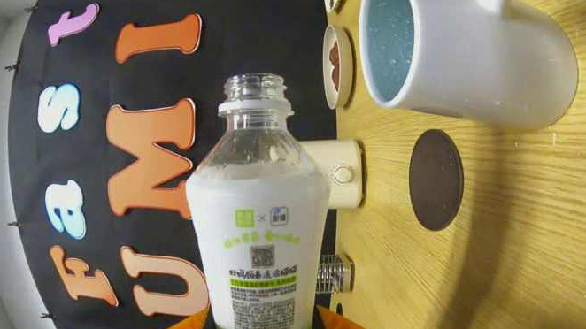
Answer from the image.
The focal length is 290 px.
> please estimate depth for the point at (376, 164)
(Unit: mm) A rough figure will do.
Around 327 mm.
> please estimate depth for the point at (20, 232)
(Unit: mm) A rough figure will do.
Around 805 mm.
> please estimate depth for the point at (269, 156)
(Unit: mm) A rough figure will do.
Around 101 mm.
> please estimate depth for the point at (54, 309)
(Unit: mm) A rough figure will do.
Around 807 mm.
